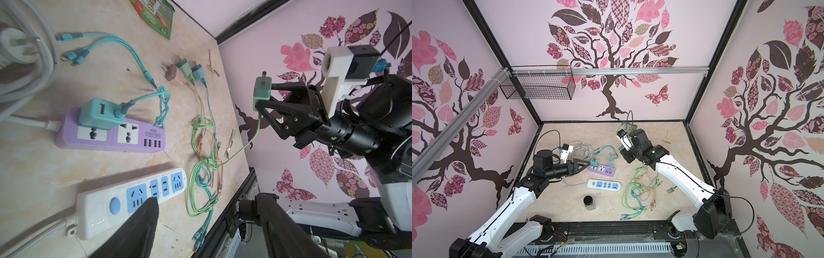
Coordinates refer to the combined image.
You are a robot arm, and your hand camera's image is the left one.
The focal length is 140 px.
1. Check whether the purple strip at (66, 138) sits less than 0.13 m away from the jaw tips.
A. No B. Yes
A
